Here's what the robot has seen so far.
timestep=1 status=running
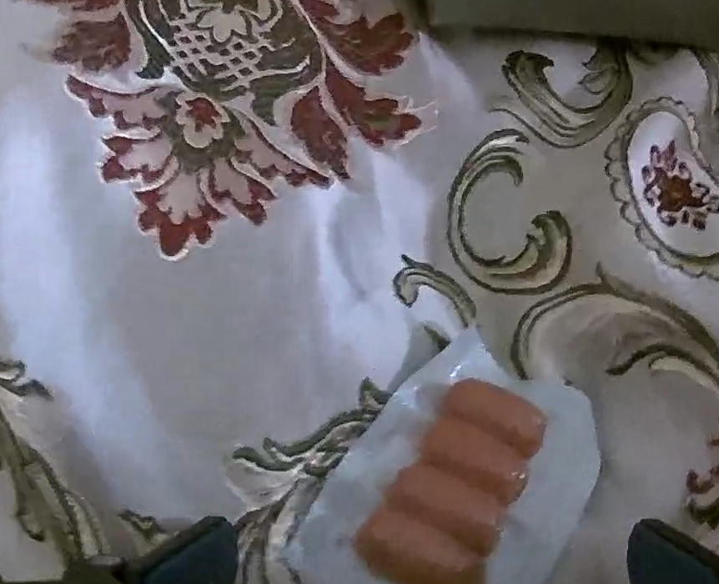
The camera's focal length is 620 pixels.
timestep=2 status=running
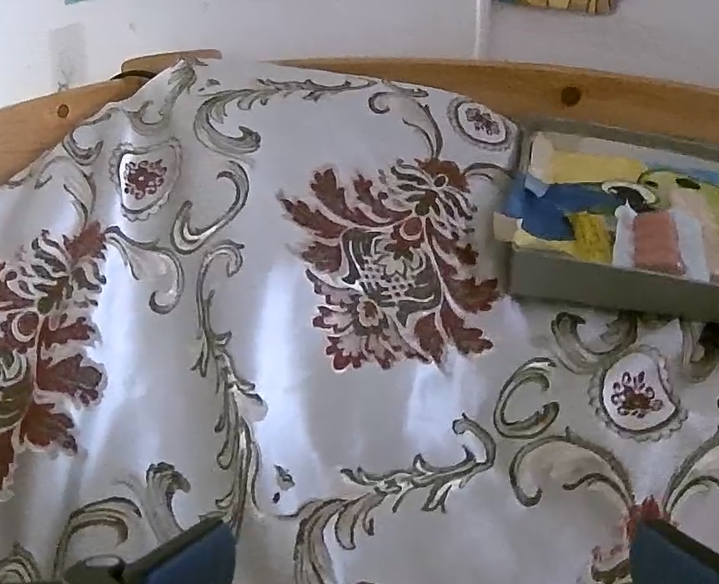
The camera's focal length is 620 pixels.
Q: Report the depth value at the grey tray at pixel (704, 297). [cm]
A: Approximately 36.0 cm.
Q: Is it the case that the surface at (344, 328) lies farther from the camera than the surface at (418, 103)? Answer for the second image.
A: Nope.
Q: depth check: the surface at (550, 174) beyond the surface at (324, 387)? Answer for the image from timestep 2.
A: Yep.
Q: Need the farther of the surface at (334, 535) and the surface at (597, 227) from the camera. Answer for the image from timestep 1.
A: The surface at (597, 227).
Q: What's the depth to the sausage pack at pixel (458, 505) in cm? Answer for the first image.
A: Approximately 15.4 cm.
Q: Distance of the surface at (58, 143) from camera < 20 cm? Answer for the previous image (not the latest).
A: Yep.
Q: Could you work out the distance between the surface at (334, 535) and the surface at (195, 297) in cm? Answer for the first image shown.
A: Approximately 7.4 cm.
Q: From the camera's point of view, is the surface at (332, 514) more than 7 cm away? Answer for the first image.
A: Yep.
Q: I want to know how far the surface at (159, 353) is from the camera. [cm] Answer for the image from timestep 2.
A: Approximately 33.7 cm.
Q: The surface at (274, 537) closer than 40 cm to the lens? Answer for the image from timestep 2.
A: Yep.
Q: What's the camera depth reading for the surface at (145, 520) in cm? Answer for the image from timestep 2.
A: Approximately 24.9 cm.
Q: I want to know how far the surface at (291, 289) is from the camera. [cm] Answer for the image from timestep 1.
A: Approximately 17.9 cm.
